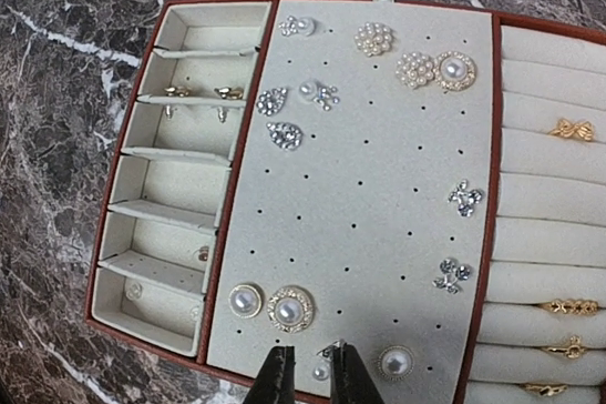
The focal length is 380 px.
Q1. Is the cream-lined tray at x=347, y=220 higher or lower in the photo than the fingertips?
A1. Higher

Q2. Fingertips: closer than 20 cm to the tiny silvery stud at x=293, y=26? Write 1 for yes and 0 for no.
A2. 1

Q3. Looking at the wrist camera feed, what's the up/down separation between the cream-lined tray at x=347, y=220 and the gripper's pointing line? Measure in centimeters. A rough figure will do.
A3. Up by 2 cm

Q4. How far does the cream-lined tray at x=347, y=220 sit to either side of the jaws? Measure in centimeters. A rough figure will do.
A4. Right by 1 cm

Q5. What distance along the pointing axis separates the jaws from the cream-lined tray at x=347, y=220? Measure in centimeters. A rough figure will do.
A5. 4 cm

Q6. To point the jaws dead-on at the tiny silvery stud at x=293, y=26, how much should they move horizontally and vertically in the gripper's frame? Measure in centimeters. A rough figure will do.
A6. Left by 1 cm / up by 8 cm

